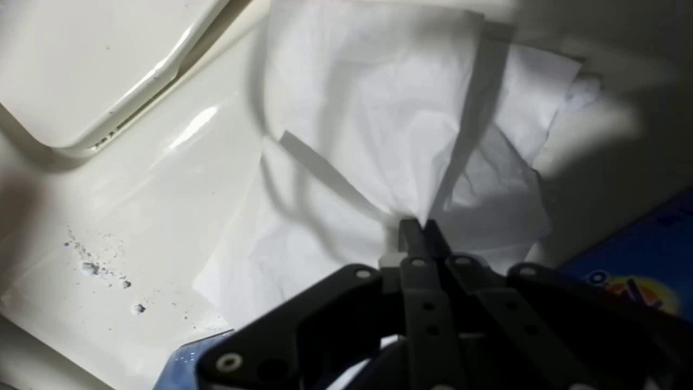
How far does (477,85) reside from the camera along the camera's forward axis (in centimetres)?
19.1

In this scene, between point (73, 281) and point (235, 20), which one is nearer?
point (235, 20)

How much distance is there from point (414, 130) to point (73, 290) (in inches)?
8.43

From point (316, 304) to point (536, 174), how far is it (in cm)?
16.9

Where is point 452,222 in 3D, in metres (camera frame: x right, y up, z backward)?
(0.052, -0.013, -0.198)

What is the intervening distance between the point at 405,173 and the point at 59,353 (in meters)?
0.25

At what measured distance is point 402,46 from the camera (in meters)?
0.16

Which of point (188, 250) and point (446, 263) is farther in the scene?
point (188, 250)

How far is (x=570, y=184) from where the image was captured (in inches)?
8.97

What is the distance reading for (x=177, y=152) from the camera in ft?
0.67

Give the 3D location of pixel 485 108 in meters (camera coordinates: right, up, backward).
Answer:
(0.067, 0.043, -0.195)

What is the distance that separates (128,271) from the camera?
22.8 centimetres

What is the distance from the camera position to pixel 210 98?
7.60 inches

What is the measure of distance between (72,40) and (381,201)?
0.18 metres

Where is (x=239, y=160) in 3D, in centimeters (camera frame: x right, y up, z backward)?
(-5.7, 1.9, -20.5)

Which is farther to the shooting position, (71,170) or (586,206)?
(586,206)

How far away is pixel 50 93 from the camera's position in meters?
0.21

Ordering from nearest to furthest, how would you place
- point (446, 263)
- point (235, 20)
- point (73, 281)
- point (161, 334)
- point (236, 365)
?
point (236, 365) < point (446, 263) < point (235, 20) < point (73, 281) < point (161, 334)

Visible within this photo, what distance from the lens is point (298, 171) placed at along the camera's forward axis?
7.79 inches

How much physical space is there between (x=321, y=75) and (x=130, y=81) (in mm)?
101

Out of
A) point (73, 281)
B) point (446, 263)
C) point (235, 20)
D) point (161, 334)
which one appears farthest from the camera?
point (161, 334)

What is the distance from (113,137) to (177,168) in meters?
0.04

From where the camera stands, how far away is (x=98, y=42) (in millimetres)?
201
